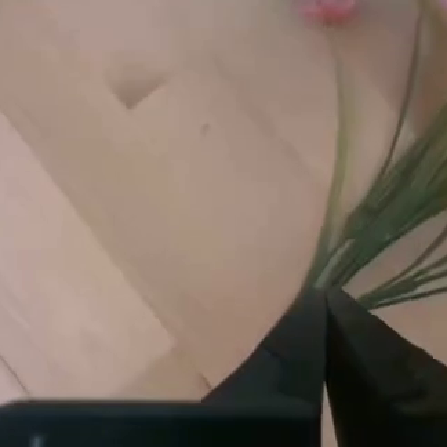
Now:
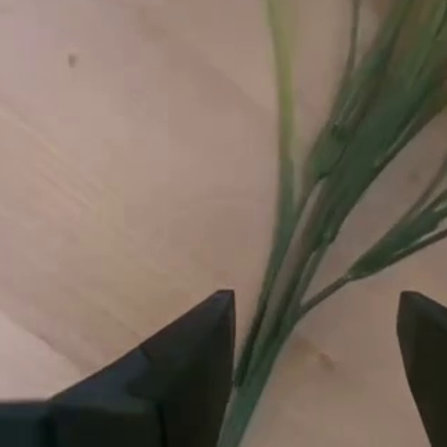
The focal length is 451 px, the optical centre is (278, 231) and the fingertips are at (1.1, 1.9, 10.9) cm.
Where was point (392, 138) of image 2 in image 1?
[403, 222]
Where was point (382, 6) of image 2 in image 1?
[419, 128]
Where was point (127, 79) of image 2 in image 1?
[236, 146]
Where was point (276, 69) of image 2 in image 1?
[336, 157]
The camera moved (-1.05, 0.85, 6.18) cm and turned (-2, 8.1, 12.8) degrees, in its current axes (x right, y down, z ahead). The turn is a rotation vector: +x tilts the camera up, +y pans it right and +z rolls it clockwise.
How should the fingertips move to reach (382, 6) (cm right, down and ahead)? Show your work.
Same point in image 1: (419, 128)
Lens distortion: small
Corrected for the turn = (419, 128) rotated by (2, -8.1, -12.8) degrees = (326, 93)
Disparity in y = 93 - 6 = 87 px
Pixels from centre = 93 - 231 = -138 px
Depth = (focal length × move down - pixels from centre × move ahead) / disparity = (451 × 0.85 - (-138) × 6.18) / 87 = (383.35 - (-852.84)) / 87 = 1236.19 / 87 = 14.2 cm
Right of the camera = (x - centre x) × depth / focal length = (382 - 278) × 14.2 / 451 = 3.3 cm
Down from the camera = (y - centre y) × depth / focal length = (6 - 231) × 14.2 / 451 = -7.1 cm
From the fingertips = (right, down, depth) - fingertips = (3.3, -7.1, 14.2) - (1.1, 1.9, 10.9) = (2.2, -9.0, 3.3) cm
Between the fingers? no
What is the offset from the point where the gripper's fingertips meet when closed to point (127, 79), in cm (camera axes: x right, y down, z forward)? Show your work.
Same point in image 1: (236, 146)
Lens distortion: small
Corrected for the turn = (236, 146) rotated by (2, -8.1, -12.8) degrees = (150, 146)
Disparity in y = 146 - 79 = 67 px
Pixels from centre = 146 - 231 = -85 px
Depth = (focal length × move down - pixels from centre × move ahead) / disparity = (451 × 0.85 - (-85) × 6.18) / 67 = (383.35 - (-525.3)) / 67 = 908.65 / 67 = 13.6 cm
Right of the camera = (x - centre x) × depth / focal length = (127 - 278) × 13.6 / 451 = -4.6 cm
Down from the camera = (y - centre y) × depth / focal length = (79 - 231) × 13.6 / 451 = -4.6 cm
From the fingertips = (right, down, depth) - fingertips = (-4.6, -4.6, 13.6) - (1.1, 1.9, 10.9) = (-5.7, -6.5, 2.7) cm
Between the fingers? no
